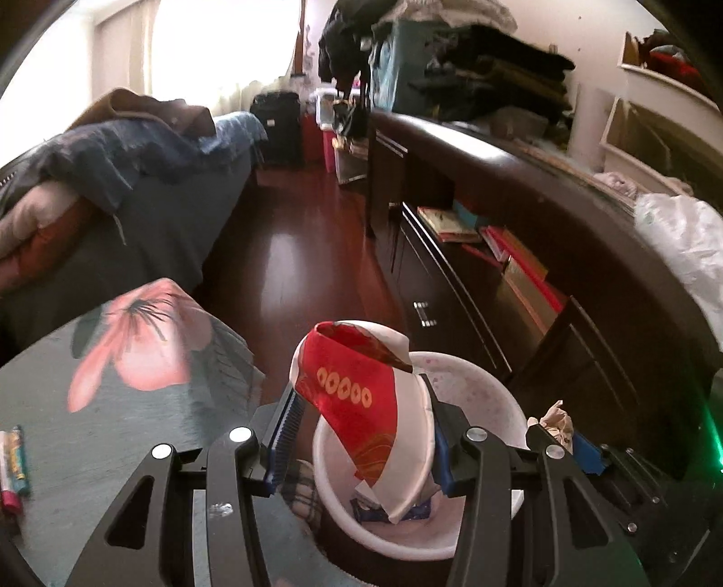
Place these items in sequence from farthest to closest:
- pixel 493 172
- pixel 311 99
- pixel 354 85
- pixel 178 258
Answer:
pixel 311 99 > pixel 354 85 > pixel 178 258 > pixel 493 172

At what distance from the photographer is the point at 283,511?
0.209 m

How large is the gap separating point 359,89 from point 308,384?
1758 millimetres

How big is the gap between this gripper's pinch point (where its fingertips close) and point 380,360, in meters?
0.039

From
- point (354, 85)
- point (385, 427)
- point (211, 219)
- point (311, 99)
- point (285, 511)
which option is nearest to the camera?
point (385, 427)

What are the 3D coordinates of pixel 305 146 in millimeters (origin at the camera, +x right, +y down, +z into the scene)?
(-485, -1513, 2212)

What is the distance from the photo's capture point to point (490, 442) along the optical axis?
0.221ft

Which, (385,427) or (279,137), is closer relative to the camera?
(385,427)

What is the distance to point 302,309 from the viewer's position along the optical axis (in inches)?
39.98

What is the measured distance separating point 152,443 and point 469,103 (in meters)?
0.611

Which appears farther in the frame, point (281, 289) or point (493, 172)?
point (281, 289)

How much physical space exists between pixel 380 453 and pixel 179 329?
0.721 feet

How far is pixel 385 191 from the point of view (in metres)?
0.920

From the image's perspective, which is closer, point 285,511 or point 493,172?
point 285,511

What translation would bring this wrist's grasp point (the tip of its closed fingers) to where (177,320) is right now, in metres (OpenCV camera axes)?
(-0.172, -0.025, 0.095)

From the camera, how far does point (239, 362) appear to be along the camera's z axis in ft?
1.123

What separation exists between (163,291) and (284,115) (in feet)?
8.049

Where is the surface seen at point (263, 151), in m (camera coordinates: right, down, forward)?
(-0.852, -1.437, 2.111)

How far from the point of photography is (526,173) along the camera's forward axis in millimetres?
267

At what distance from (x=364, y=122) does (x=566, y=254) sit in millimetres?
1424

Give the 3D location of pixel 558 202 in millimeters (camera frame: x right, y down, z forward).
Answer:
(220, -118, 226)

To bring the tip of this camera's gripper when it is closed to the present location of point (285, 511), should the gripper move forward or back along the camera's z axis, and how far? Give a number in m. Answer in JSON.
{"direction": "forward", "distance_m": 0.082}

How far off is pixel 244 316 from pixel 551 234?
0.973 metres

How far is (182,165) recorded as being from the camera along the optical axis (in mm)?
586

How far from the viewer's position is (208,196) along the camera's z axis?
871mm

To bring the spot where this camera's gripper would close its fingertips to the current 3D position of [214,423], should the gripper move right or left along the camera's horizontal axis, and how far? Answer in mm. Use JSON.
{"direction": "left", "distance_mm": 111}

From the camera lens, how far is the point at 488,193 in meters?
0.361
